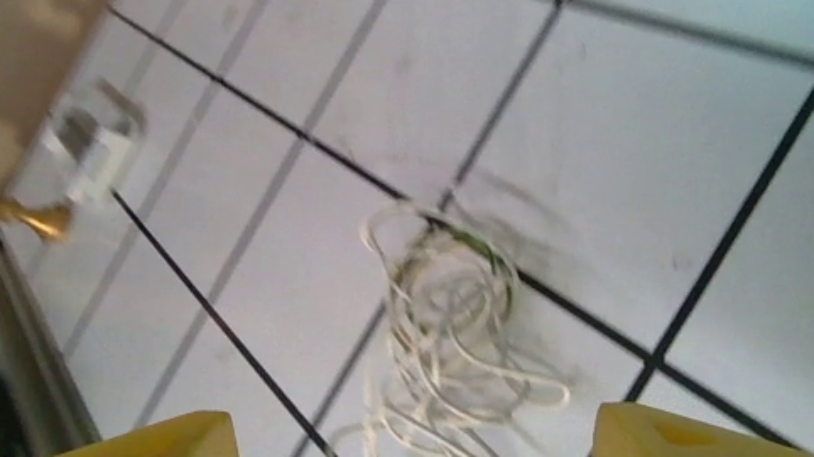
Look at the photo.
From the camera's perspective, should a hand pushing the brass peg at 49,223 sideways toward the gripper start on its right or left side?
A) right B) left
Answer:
B
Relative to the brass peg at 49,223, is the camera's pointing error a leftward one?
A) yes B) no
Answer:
B
